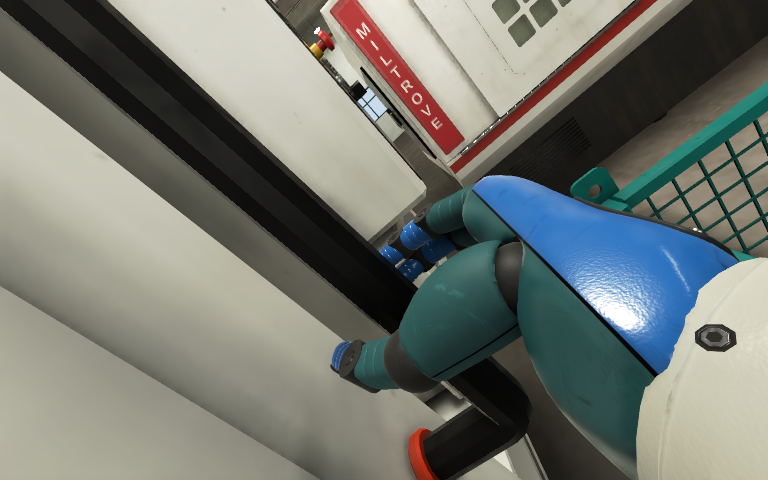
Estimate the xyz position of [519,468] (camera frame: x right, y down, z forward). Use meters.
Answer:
(0.182, 0.308, 0.410)

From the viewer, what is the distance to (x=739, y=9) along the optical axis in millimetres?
1755

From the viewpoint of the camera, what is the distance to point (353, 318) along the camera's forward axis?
53.4 centimetres

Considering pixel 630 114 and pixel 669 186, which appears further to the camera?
pixel 630 114

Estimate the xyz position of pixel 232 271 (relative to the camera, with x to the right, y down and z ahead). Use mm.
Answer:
(-100, 21, 201)

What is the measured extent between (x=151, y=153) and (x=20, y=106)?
0.300 m

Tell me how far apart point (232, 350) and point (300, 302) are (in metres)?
0.370

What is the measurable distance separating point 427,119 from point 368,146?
1336 mm

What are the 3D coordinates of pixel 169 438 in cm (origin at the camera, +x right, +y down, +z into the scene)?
(-7.7, 7.1, 10.9)

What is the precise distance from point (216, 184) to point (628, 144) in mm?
2692

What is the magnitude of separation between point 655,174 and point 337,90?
1.976ft

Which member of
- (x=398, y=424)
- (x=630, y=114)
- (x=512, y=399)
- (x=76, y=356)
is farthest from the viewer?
(x=630, y=114)

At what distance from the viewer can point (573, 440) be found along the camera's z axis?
1086mm

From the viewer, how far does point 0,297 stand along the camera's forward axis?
101 mm

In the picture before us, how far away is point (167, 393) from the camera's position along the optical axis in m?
0.118

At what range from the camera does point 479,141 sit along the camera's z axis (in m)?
1.812

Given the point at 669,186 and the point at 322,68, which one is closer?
the point at 322,68

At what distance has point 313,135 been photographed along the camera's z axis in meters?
0.552

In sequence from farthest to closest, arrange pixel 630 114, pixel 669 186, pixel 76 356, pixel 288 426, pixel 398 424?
pixel 630 114 → pixel 669 186 → pixel 398 424 → pixel 288 426 → pixel 76 356

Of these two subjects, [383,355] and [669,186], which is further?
[669,186]

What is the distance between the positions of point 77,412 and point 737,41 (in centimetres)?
305.5

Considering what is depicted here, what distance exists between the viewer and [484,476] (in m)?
0.258

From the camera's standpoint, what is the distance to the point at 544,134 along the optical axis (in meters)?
1.993
